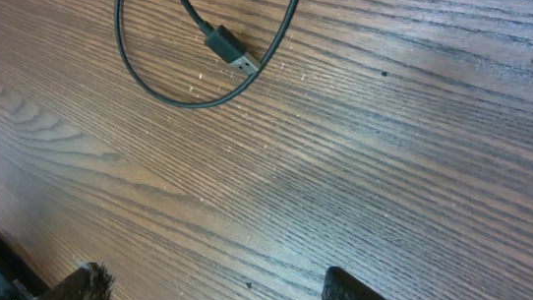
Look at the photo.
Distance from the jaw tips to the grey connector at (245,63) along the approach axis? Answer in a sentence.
The forward offset of the grey connector at (245,63) from the gripper's fingertips along the approach axis is 0.105 m.
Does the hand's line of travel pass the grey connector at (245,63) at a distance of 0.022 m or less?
Nope
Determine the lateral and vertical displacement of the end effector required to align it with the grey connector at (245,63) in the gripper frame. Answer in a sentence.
The in-plane displacement from the gripper axis to the grey connector at (245,63) amounts to 0.013 m to the right and 0.050 m up.
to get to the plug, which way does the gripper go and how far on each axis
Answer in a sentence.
Measured from the fingertips in the gripper frame, the plug lies 0.003 m to the right, 0.059 m up and 0.101 m forward.
